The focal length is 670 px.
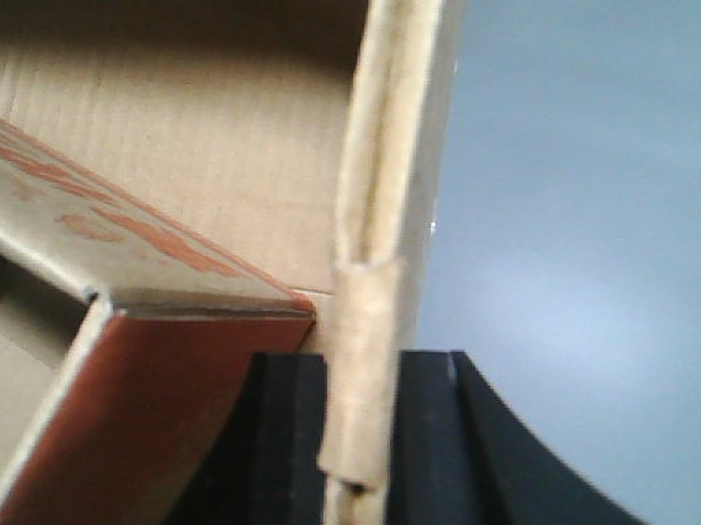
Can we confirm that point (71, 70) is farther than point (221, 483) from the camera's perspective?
Yes

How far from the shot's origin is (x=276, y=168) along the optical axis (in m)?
0.27

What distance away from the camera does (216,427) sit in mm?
200

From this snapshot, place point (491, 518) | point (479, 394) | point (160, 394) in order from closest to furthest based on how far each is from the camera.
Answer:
point (491, 518)
point (479, 394)
point (160, 394)

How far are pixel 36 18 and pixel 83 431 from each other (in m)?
0.22

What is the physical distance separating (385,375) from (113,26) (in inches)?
9.75

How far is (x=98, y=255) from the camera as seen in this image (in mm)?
153

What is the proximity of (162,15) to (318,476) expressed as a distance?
0.24m

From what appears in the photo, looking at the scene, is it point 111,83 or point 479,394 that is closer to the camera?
point 479,394

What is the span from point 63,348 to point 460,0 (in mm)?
211

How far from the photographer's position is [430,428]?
0.302 ft

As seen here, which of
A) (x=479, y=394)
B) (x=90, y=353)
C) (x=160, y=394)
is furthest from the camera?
(x=160, y=394)

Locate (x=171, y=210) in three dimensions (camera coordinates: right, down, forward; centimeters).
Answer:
(-7.2, -2.1, 27.1)

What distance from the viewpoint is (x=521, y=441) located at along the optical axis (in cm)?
8.7

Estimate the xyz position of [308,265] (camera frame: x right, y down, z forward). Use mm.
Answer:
(-16, 1, 262)

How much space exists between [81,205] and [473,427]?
156 mm

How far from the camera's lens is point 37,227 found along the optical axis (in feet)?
0.51

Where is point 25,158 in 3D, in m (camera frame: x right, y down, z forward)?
(-0.110, -0.035, 0.229)

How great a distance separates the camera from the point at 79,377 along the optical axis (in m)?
0.13

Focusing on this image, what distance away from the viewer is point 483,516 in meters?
0.08

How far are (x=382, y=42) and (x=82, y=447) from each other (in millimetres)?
103

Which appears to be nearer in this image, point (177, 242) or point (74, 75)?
point (177, 242)

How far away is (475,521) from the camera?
0.08 metres
